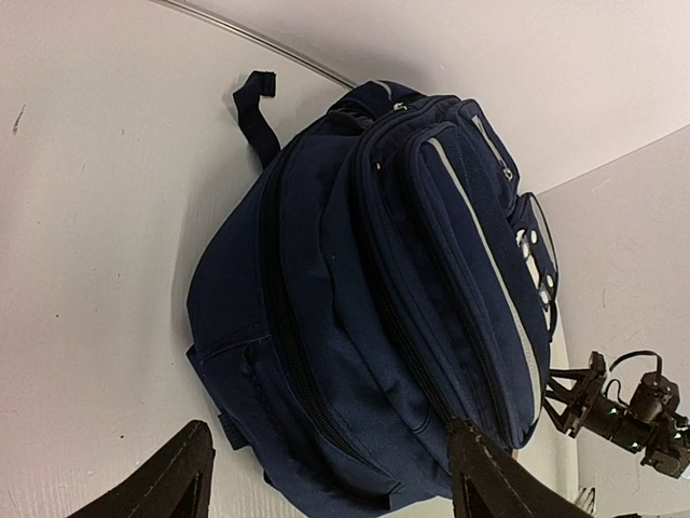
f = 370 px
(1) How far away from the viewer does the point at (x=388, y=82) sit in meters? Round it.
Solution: Roughly 0.36 metres.
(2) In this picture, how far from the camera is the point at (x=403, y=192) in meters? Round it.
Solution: Roughly 0.18 metres.
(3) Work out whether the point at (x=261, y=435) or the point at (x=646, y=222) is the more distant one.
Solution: The point at (x=646, y=222).
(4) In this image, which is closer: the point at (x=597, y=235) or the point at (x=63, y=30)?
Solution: The point at (x=63, y=30).
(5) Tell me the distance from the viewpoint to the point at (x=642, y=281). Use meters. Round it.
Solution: Roughly 0.61 metres.
